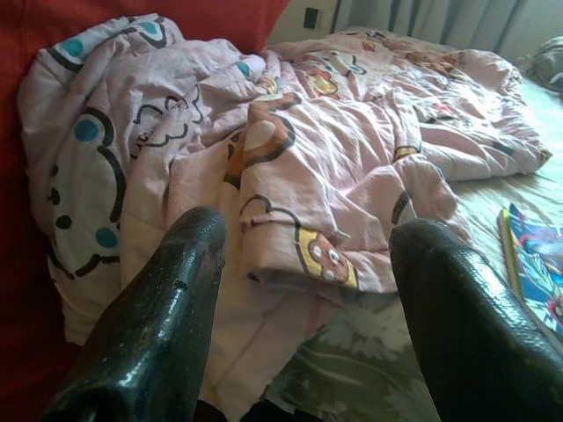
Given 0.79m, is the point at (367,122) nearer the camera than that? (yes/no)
Yes.
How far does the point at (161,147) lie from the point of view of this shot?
0.405m.
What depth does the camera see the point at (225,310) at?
0.332m.
